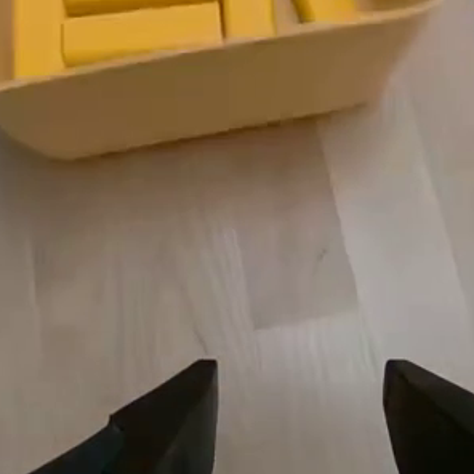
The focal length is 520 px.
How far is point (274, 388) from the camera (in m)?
0.218
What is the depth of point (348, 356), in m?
0.220
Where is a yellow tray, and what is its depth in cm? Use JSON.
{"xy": [160, 96], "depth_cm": 18.9}
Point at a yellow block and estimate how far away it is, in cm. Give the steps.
Position in the image: (103, 37)
Opposite edges: (63, 43), (219, 23)
Size in pixels = √((219 - 63)² + (43 - 23)²) = 157 px
Actual size ≈ 7.2 cm
Distance from the camera = focal length × actual size / size in pixels = 520 × 7.2 / 157 = 23.8 cm
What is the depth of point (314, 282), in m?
0.227
